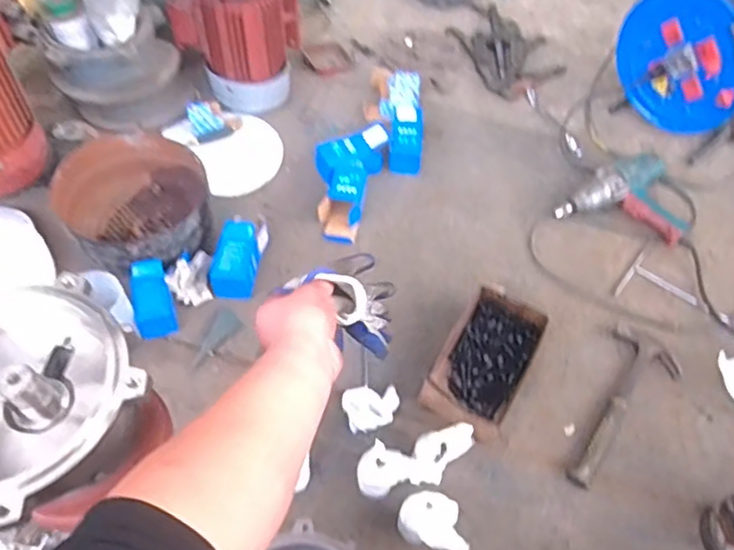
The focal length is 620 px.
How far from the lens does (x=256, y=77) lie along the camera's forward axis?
1.30 meters

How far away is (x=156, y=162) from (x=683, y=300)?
3.350 feet

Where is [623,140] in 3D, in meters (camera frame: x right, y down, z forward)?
(0.590, -0.309, 1.398)

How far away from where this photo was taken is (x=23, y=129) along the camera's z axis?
46.77 inches

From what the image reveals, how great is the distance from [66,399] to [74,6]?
0.90m

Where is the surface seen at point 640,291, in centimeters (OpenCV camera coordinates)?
(51.8, 3.1, 113.1)

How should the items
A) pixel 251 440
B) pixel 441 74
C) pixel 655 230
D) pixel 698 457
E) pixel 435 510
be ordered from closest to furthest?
pixel 251 440
pixel 435 510
pixel 698 457
pixel 655 230
pixel 441 74

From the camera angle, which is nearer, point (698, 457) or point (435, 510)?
point (435, 510)

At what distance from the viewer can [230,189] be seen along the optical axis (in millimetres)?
1287

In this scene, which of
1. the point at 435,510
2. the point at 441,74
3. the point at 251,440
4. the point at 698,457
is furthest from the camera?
the point at 441,74

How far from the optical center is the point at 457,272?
1.16 metres

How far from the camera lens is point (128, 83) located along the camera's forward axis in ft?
4.18

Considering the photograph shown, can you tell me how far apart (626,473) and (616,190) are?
1.870 ft

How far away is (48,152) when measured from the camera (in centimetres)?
125.5

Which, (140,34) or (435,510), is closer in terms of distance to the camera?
(435,510)

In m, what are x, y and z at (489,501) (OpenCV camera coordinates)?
(0.181, 0.336, 0.885)

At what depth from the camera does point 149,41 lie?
4.178 feet

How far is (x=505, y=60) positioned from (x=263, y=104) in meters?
0.60

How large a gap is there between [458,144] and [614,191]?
353 millimetres

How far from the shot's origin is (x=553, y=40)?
165.1 centimetres

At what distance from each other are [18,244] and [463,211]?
2.749 ft

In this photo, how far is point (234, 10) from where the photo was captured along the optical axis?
1217 millimetres

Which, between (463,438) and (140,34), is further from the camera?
(140,34)
